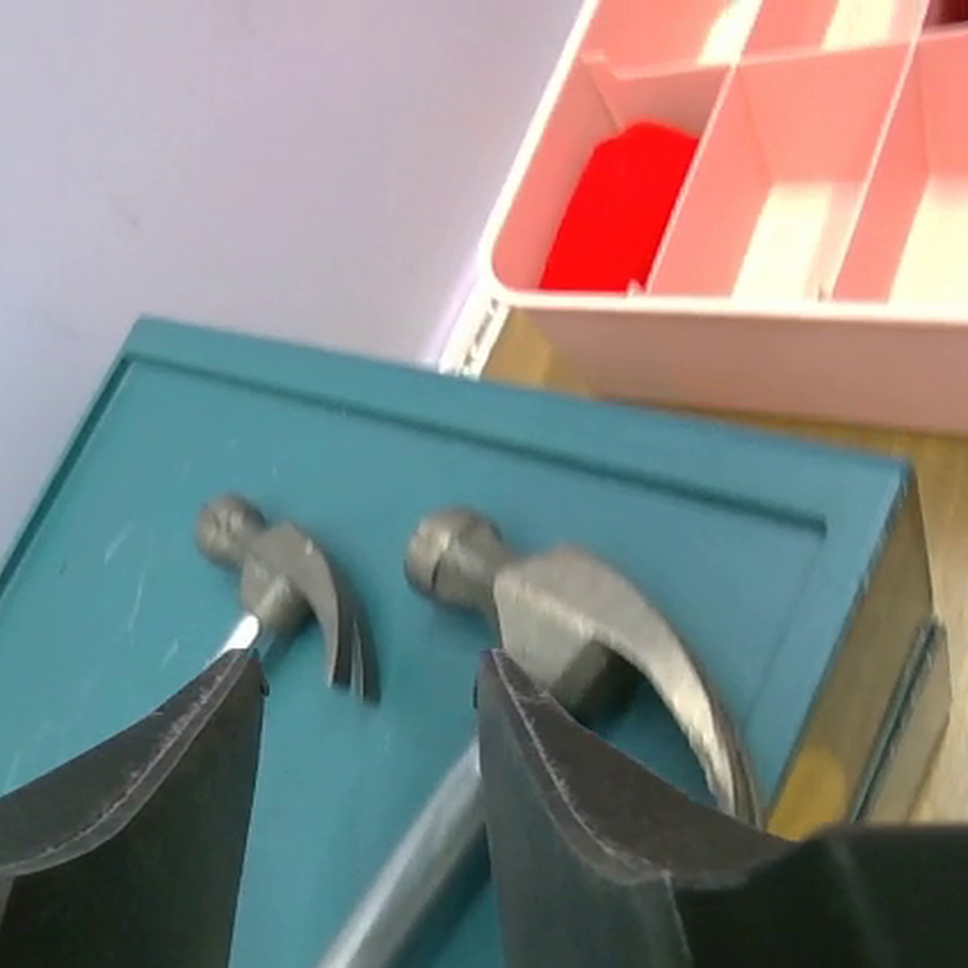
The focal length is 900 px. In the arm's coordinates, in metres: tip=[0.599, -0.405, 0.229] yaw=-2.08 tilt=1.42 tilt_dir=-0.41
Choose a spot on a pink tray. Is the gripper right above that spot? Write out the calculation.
Pink tray: at (896, 240)
Spot straight below the gripper: (460, 728)
Offset right in the picture ≈ 0.114 m
Offset up in the picture ≈ 0.200 m
Picture right, in the arm's axes = (cos(yaw), sin(yaw)) = (cos(-2.08), sin(-2.08)) = (-0.487, -0.873)
Picture up, in the arm's axes = (-sin(yaw), cos(yaw)) = (0.873, -0.487)
Move = offset right × picture right + offset up × picture up = 0.114 × (-0.487, -0.873) + 0.200 × (0.873, -0.487) = (0.119, -0.197) m
Target = tip + move = (0.599, -0.405) + (0.119, -0.197) = (0.718, -0.602) m
Distance to move = √(0.119² + (-0.197)²) = 0.230 m
Lined up (within 0.02 m)? 0.230 ≥ 0.02, so no
